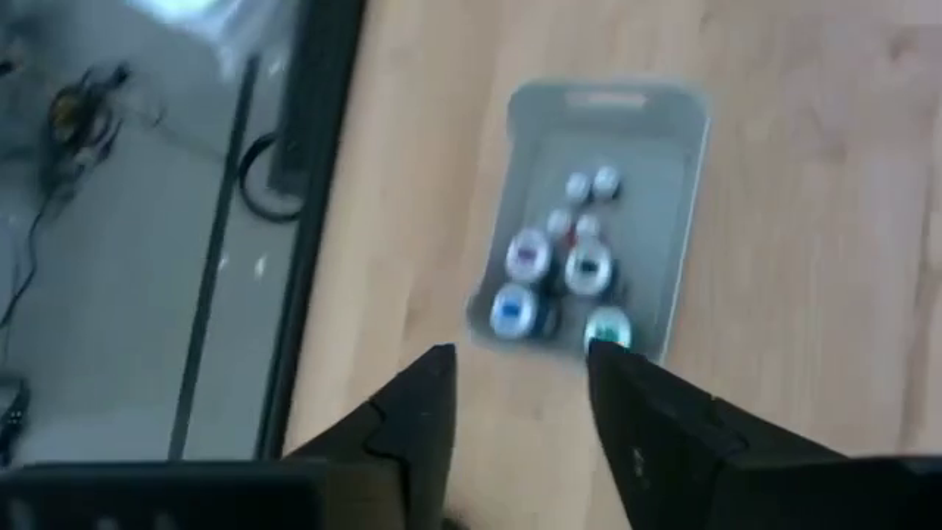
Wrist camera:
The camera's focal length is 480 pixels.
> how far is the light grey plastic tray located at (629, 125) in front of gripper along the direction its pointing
29.2 cm.
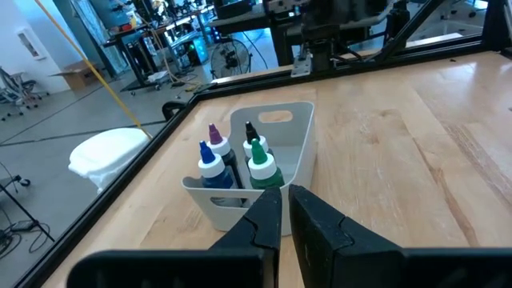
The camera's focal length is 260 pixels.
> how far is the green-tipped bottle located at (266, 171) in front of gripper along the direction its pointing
14.2 cm.
